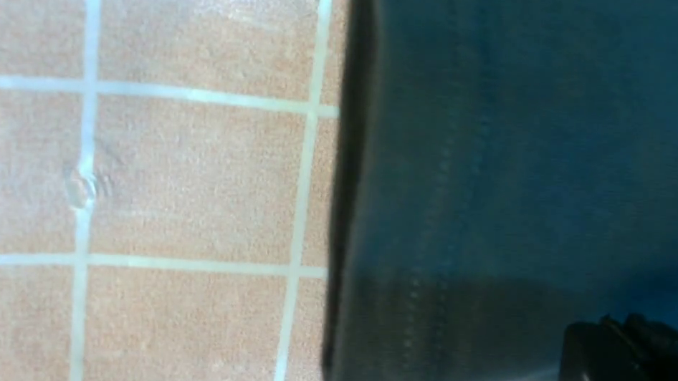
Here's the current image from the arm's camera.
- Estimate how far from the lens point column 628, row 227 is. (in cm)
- 13.1 cm
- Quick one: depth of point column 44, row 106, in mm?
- 145 mm
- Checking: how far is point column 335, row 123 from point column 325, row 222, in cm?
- 2.2 cm
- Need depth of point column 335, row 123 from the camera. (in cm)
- 14.3 cm
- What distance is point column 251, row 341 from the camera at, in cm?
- 16.3 cm
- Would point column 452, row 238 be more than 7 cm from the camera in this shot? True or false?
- true
